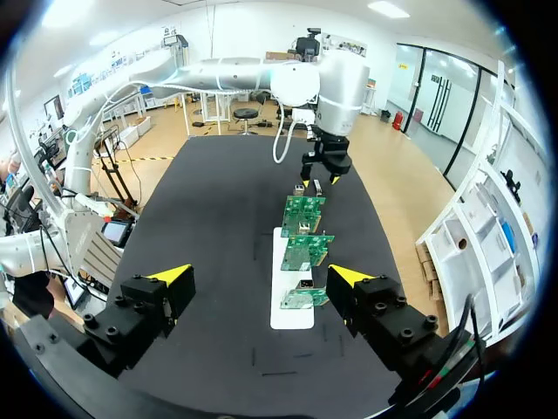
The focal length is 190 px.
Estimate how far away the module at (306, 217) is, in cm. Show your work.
True size ≈ 6.8 cm
Edges: (283, 216), (320, 218)
Size in the image = √((320 − 283)² + (218 − 216)²) = 37 px
Depth = focal length × true size ÷ size in the image = 190 × 6.8 ÷ 37 = 34.9 cm
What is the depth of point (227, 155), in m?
0.639
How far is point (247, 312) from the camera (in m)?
0.295
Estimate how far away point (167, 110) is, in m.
3.367
